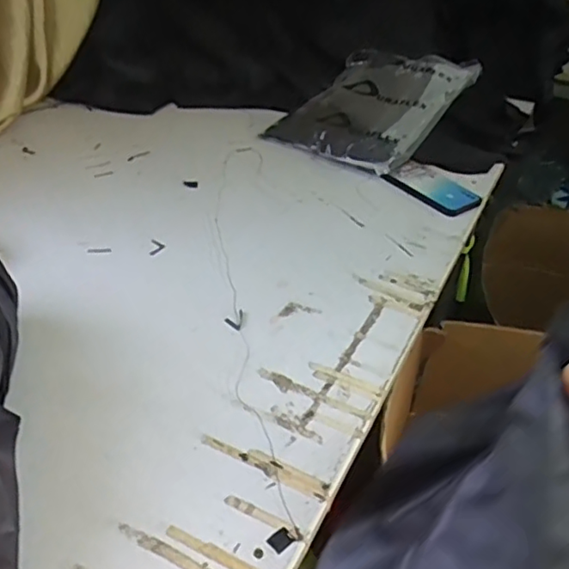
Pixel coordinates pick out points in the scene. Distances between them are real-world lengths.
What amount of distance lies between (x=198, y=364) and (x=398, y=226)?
0.373 meters

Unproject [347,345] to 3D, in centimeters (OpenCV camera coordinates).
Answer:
(7.1, 6.8, 66.3)

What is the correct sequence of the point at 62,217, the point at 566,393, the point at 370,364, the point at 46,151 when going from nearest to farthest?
the point at 566,393 < the point at 370,364 < the point at 62,217 < the point at 46,151

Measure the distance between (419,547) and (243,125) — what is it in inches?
34.72

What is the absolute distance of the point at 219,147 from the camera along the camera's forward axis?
1.013 meters

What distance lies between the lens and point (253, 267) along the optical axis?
0.752 metres

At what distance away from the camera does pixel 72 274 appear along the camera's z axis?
2.353ft

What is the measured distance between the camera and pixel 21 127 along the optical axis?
103.1cm

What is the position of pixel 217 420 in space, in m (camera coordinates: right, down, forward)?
(-0.064, 0.131, 0.571)

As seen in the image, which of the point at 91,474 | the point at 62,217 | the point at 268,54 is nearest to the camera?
the point at 91,474

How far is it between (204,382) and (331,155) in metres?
0.510

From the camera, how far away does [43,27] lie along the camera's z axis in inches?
39.76

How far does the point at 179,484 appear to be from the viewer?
0.515 m

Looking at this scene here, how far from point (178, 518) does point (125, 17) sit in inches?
40.04

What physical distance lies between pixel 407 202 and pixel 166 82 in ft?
1.834

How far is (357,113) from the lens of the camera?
104.7 cm

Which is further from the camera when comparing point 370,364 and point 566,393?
point 370,364

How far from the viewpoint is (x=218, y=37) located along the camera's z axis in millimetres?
1169

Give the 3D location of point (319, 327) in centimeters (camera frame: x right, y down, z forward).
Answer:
(4.0, 4.9, 68.4)

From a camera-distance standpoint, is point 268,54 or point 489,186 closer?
point 489,186

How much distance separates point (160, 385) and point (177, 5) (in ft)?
2.904

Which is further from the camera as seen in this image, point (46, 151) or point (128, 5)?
point (128, 5)

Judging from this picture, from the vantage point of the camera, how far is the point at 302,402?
59.6 cm
